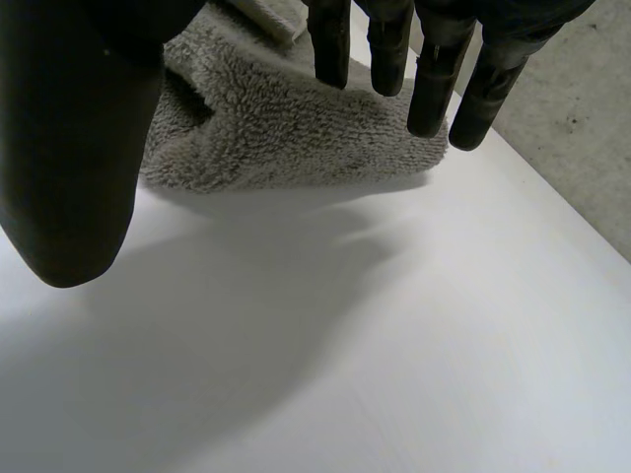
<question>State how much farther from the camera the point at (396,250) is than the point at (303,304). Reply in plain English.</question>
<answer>by 0.063 m</answer>
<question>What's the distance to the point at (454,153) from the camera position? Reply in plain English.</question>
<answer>The camera is 0.451 m from the point at (454,153).</answer>
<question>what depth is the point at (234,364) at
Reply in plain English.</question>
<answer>I'd estimate 0.192 m.</answer>
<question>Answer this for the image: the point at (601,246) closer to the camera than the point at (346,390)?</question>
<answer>no</answer>
